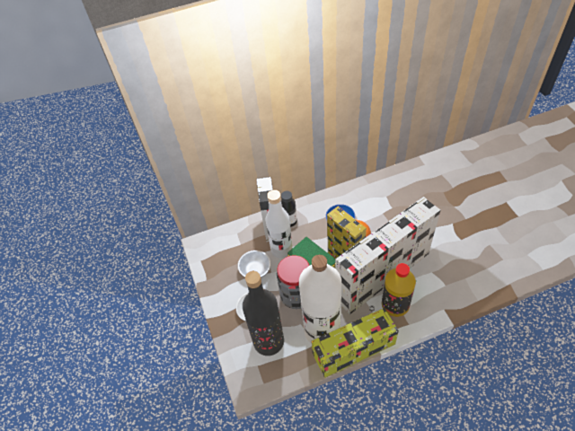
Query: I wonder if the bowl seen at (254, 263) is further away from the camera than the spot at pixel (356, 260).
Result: yep
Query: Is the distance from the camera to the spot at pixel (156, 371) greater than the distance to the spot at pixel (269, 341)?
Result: yep
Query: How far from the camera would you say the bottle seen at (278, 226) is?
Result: 4.1 feet, roughly.
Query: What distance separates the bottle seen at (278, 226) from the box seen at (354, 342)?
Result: Looks like 1.1 feet.
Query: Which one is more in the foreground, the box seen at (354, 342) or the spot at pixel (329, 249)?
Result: The box seen at (354, 342) is nearer.
